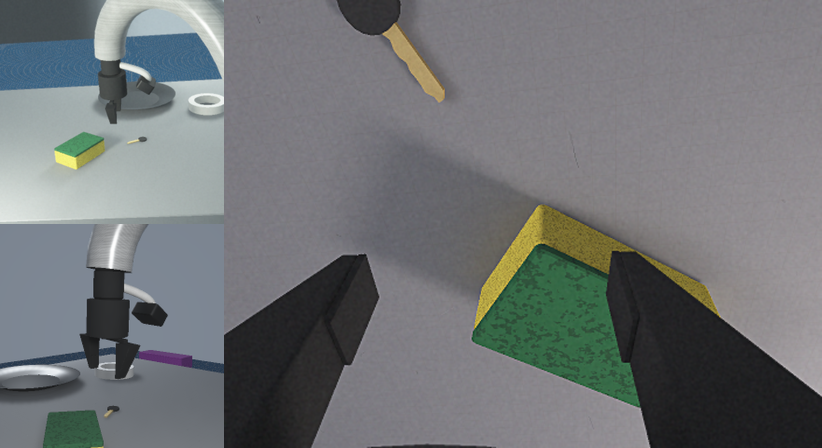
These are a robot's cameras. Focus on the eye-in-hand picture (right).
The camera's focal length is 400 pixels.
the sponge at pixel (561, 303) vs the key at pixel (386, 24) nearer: key
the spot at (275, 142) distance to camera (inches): 7.3
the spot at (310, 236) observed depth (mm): 216
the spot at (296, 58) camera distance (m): 0.163
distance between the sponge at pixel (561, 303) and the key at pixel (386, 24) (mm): 134
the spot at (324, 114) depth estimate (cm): 17.6
